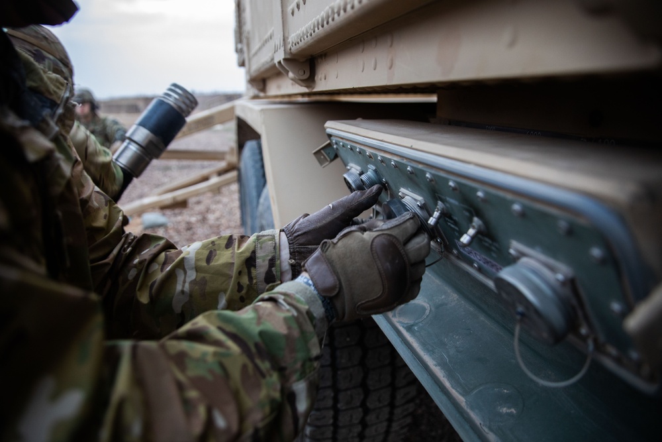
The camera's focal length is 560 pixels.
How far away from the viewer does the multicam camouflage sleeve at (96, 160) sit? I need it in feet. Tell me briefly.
Looks like 4.1 feet.
